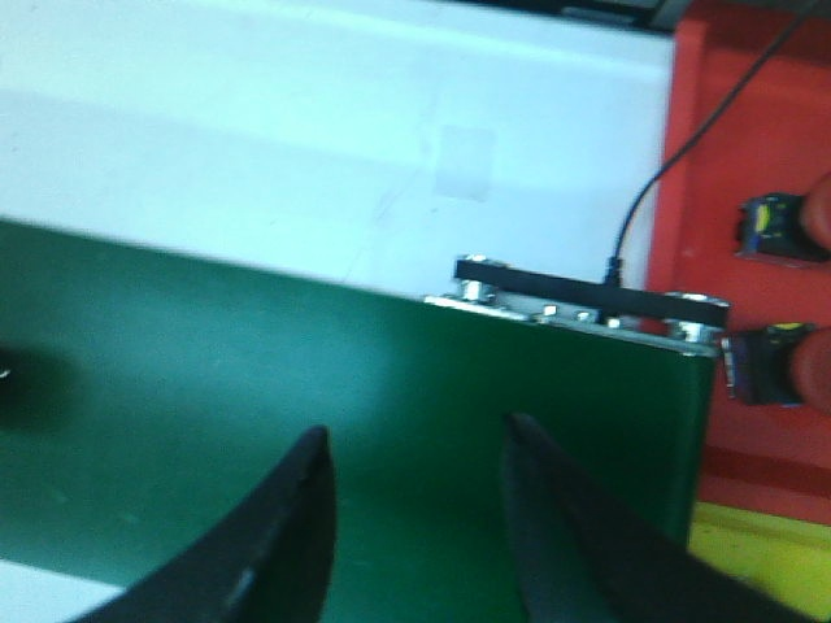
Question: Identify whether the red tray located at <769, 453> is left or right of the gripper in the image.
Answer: right

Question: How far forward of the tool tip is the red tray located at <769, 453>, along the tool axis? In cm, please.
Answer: 18.4

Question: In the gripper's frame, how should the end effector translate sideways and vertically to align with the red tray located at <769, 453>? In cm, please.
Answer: right 17.9 and down 12.0

